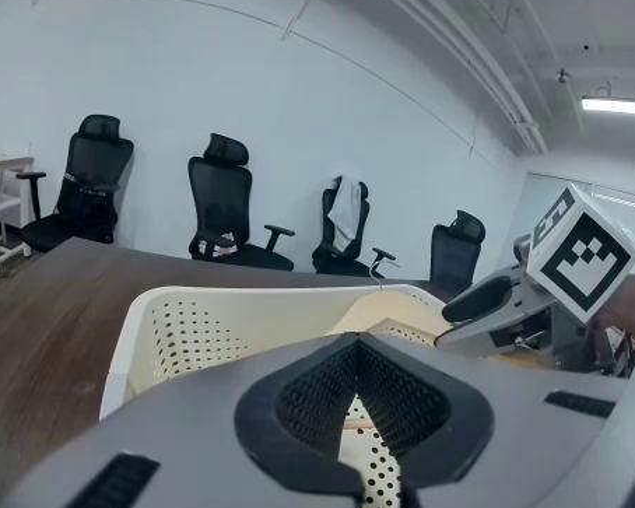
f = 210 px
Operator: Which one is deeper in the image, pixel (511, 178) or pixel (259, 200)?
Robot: pixel (511, 178)
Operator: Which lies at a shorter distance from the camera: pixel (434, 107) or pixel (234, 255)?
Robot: pixel (234, 255)
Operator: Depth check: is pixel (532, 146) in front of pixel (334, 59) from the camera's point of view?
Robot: nope
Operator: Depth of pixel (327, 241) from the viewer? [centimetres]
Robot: roughly 171 centimetres
